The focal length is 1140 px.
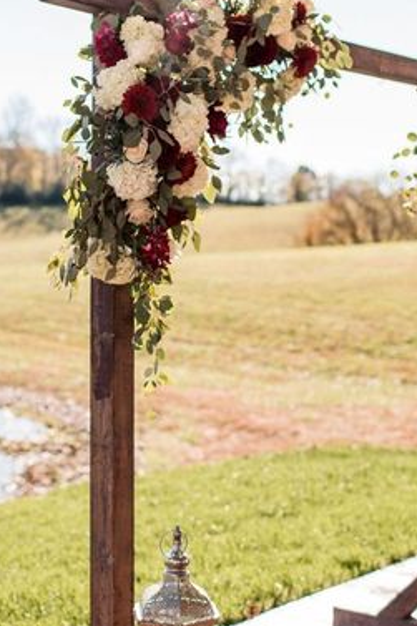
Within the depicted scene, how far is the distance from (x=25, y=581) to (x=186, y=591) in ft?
9.65

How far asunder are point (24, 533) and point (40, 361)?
1066cm

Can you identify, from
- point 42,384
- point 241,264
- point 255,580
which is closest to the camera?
point 255,580

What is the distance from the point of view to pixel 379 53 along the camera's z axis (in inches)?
157

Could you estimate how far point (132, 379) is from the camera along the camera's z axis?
303 cm

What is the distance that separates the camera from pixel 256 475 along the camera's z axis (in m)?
8.25

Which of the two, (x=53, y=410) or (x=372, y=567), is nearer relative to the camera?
(x=372, y=567)

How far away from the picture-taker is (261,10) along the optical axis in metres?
2.91

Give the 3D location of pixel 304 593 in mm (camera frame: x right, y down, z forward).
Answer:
(417, 1211, 5047)

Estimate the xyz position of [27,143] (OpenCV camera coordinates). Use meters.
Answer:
(-4.51, -4.22, 28.20)

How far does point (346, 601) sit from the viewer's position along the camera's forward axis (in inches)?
183

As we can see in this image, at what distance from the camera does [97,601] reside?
9.91ft

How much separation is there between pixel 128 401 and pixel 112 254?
435mm

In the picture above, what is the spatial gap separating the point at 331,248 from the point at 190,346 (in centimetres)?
749

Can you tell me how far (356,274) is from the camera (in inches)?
787

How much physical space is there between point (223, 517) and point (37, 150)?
2242 centimetres

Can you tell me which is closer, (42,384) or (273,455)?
(273,455)

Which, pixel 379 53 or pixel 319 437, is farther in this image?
pixel 319 437

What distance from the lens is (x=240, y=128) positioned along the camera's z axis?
300 centimetres

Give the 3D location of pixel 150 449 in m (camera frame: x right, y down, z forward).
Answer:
(-0.61, 1.43, 12.13)

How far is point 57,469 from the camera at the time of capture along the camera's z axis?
34.4 ft

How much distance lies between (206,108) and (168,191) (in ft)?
0.73

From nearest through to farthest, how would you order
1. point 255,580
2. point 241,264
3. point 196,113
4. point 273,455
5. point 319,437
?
point 196,113 → point 255,580 → point 273,455 → point 319,437 → point 241,264
